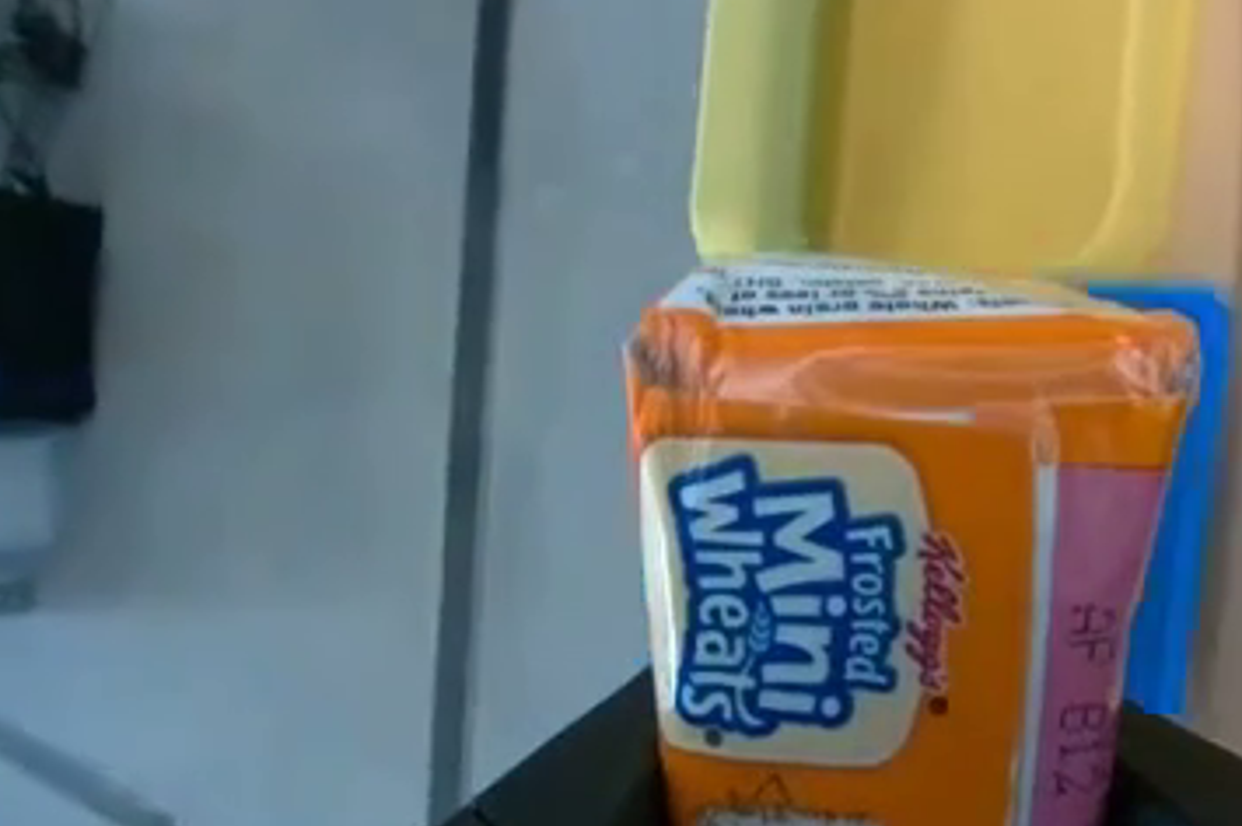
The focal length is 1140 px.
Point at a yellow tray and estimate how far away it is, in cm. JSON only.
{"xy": [949, 19], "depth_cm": 35.5}
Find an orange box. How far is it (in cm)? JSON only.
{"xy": [904, 421], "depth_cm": 7.7}
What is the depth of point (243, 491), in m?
2.004
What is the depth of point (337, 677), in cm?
186.4
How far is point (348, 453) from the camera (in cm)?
183.2
